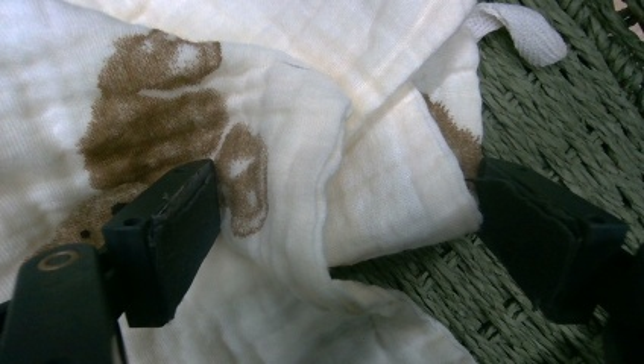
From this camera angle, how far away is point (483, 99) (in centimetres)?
10.7

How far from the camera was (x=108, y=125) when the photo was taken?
0.301 ft

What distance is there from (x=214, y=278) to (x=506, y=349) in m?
0.101

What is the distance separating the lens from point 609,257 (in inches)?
2.48

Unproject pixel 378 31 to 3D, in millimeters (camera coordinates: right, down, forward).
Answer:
(16, -43, 93)

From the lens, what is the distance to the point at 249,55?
9.8 centimetres

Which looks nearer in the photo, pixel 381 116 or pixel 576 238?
pixel 576 238

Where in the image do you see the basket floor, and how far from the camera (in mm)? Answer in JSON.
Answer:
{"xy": [547, 114], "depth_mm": 108}

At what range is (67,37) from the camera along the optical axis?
92 millimetres

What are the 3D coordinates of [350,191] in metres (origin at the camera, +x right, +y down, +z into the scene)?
(0.008, 0.003, 0.089)

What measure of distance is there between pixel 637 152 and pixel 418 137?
8.3 centimetres

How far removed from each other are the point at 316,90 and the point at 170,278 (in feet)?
0.185

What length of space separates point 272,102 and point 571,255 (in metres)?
0.076

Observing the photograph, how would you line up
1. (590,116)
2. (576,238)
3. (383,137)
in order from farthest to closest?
(590,116) > (383,137) > (576,238)

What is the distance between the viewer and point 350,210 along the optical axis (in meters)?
0.089

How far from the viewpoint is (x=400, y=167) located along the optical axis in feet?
0.275

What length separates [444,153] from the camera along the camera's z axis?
0.082 metres

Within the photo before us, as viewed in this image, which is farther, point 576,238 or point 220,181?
point 220,181

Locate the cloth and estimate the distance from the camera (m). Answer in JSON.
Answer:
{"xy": [365, 152], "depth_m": 0.087}
